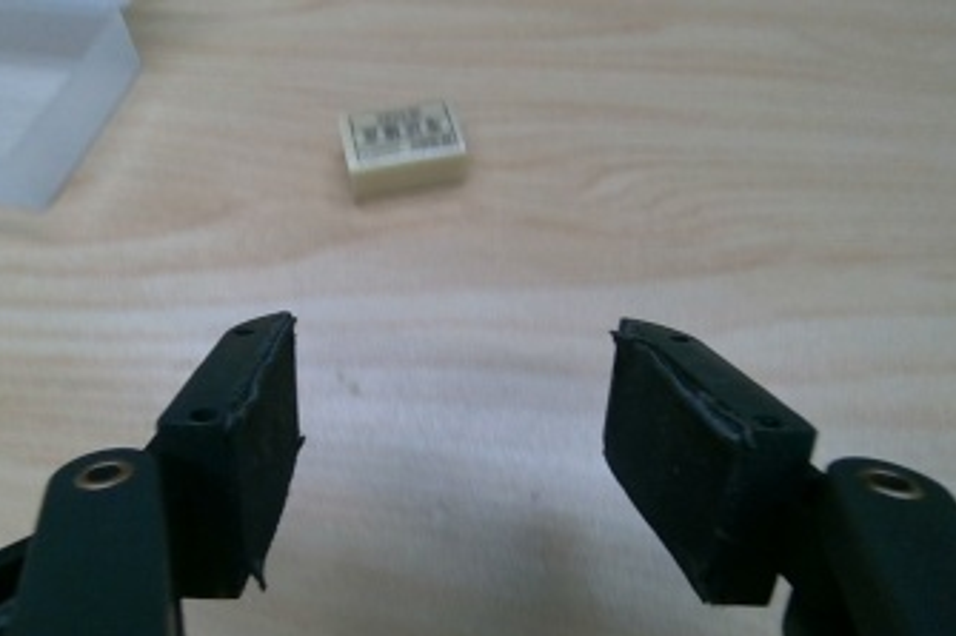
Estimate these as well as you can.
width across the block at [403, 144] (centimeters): 3.2
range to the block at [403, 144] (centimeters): 16.9
